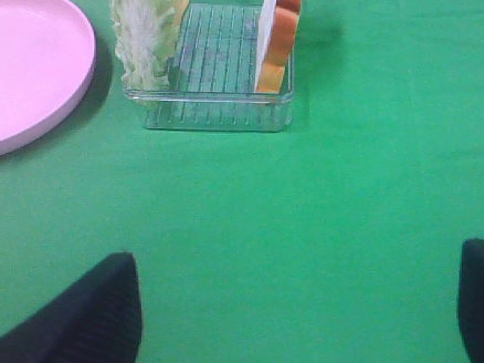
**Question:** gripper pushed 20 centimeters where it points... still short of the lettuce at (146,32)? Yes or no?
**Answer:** Yes

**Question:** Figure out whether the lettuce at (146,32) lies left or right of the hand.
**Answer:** Left

